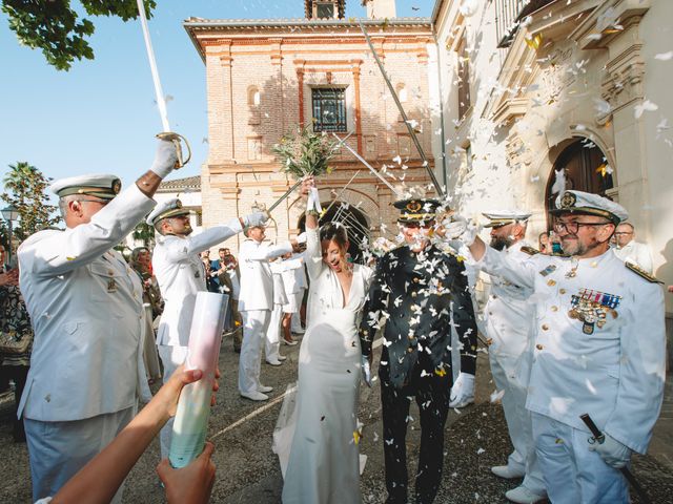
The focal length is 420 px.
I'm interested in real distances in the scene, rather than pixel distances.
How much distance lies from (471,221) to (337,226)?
1152mm

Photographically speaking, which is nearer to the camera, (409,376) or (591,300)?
(591,300)

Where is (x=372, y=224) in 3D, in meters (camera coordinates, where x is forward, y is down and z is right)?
(16.62, -1.10, 1.44)

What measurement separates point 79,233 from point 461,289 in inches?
105

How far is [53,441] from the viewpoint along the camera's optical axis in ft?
7.68

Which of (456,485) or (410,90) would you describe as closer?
(456,485)

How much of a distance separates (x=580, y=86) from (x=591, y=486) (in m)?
6.86

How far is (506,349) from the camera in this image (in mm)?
4055

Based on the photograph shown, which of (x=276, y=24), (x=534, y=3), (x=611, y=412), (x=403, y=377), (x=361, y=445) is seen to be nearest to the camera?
(x=611, y=412)

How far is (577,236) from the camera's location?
278cm

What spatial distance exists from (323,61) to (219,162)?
19.2 ft

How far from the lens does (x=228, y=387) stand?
21.5 ft

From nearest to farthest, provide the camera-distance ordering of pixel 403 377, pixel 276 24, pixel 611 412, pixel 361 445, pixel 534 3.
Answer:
pixel 611 412
pixel 403 377
pixel 361 445
pixel 534 3
pixel 276 24

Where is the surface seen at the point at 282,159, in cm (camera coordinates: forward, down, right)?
(1534, -340, -198)

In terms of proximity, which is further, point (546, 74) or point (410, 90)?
point (410, 90)

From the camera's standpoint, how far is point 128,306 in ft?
8.93

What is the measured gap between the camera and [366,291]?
12.0 ft

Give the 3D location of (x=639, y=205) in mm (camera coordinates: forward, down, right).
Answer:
(5945, -663, 4297)

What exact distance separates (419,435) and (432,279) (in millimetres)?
2075

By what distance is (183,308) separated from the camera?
13.8 feet

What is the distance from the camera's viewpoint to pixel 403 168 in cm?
1698

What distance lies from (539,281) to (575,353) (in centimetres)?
57

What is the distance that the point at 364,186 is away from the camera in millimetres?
16953
